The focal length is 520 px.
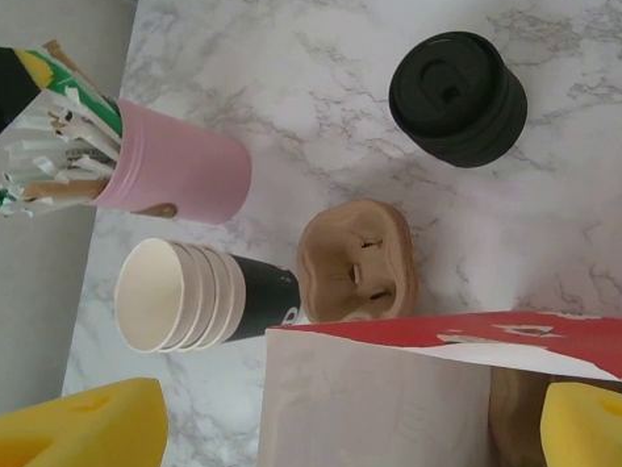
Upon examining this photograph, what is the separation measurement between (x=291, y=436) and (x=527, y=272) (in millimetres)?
259

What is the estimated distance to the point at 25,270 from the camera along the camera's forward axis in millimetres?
793

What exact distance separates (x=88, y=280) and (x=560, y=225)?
0.666 m

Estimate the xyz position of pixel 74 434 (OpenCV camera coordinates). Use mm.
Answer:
(-32, 27, 74)

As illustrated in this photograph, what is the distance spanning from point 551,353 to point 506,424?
0.746 feet

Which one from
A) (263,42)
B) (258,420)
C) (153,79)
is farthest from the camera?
(153,79)

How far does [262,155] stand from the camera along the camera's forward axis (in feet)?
1.912

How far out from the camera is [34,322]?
81.5 centimetres

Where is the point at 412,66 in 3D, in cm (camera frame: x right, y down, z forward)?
(7.6, -12.5, 37.5)

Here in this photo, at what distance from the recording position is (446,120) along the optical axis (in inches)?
13.86

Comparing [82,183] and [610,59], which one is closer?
[610,59]

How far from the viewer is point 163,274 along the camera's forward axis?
41.3 cm

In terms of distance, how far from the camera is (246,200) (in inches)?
23.23

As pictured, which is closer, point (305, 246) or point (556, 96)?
point (556, 96)

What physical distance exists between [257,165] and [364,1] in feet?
0.686

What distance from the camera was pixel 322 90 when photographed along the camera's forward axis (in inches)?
21.10

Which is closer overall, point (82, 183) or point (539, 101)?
point (539, 101)

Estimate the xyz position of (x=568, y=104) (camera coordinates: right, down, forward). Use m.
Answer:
(0.195, -0.097, 0.372)

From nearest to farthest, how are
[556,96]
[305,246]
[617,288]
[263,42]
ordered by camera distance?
[617,288], [556,96], [305,246], [263,42]

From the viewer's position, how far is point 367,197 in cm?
48.2

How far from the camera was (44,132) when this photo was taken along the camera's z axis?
1.547 ft

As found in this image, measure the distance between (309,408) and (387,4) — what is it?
0.423 meters

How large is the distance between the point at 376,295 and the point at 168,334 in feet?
0.554
